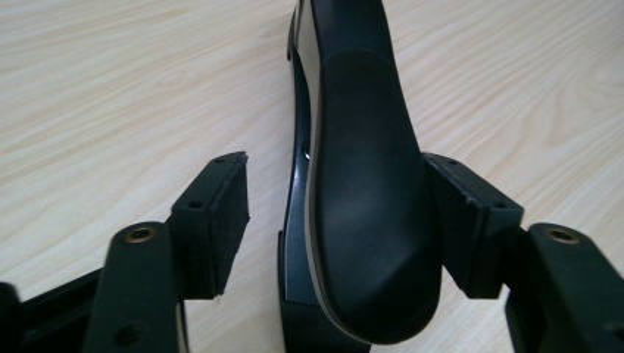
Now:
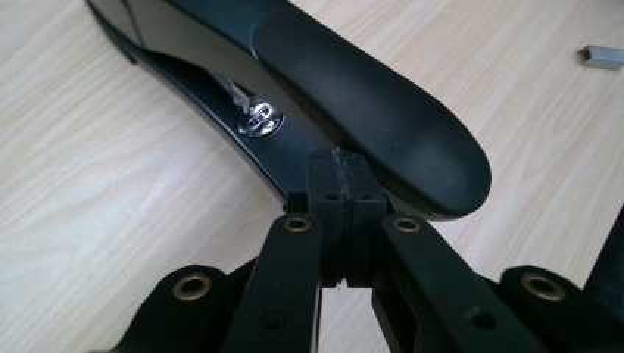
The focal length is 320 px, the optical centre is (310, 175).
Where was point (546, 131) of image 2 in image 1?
out of view
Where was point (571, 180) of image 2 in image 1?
out of view
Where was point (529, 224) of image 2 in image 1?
out of view
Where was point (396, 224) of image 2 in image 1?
on the gripper
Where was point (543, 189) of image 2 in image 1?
out of view
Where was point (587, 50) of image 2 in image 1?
out of view
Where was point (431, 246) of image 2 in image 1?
on the gripper
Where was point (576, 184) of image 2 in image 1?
out of view
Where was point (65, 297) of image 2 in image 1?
out of view
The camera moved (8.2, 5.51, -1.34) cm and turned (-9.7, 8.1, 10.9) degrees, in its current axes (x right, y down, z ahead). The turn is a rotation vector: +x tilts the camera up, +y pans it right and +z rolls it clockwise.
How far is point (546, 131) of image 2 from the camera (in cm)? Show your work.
Same point in image 1: out of view, so can't triangulate
Depth by eye ≈ 23.1 cm
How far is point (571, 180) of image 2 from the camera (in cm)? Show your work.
Same point in image 1: out of view, so can't triangulate
Depth by eye ≈ 22.1 cm
